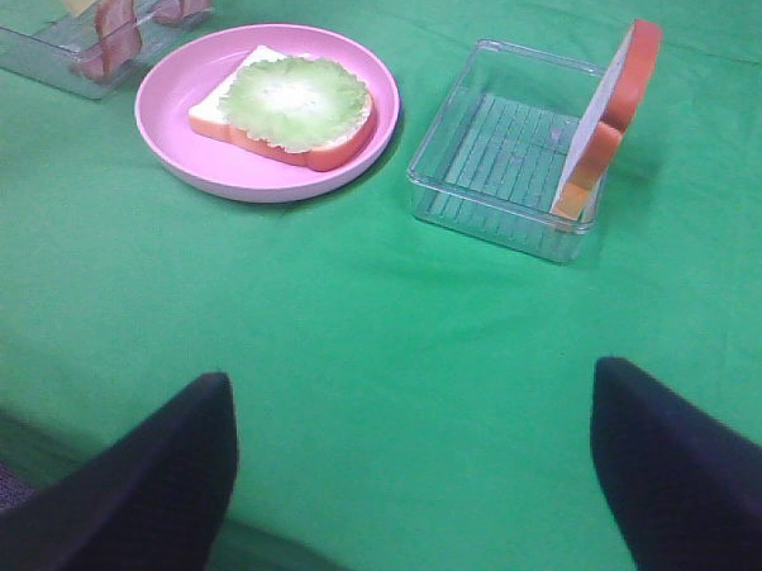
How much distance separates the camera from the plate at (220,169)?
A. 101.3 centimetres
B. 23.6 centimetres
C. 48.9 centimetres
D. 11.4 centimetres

C. 48.9 centimetres

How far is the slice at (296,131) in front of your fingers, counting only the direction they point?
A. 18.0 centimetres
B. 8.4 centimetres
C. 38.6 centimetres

C. 38.6 centimetres

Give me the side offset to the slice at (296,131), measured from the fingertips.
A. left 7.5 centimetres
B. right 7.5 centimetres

A. left 7.5 centimetres

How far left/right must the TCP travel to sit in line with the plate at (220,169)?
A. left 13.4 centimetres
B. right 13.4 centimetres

A. left 13.4 centimetres

